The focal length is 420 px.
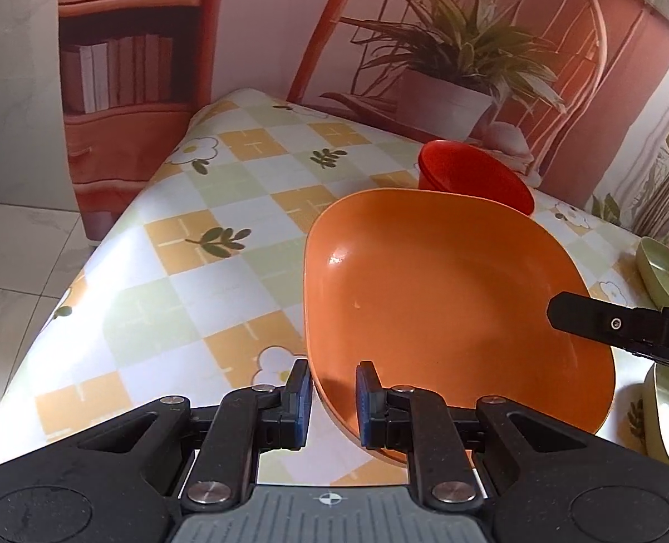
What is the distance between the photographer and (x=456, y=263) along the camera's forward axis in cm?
21.7

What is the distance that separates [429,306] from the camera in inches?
7.95

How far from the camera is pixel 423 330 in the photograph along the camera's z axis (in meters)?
0.194

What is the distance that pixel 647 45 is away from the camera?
425mm

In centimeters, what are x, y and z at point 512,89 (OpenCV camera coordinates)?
(25.9, -26.4, 52.6)

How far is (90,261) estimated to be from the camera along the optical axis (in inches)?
10.47

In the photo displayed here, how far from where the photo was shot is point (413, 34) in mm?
470

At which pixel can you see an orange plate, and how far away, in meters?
[451, 295], 0.207 meters

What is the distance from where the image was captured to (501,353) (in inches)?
7.53

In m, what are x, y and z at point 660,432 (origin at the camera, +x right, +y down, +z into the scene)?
(0.258, 0.127, 0.235)

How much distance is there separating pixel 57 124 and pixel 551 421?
107.6 centimetres

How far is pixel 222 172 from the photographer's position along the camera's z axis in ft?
1.185

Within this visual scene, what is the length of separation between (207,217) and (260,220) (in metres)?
0.043

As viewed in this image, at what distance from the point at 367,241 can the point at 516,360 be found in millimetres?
97

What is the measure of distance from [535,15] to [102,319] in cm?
58.7

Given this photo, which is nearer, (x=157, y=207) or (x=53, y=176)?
(x=157, y=207)

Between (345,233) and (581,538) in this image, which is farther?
(345,233)

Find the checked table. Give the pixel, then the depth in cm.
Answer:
(206, 250), 29.3 cm

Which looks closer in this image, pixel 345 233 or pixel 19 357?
pixel 345 233
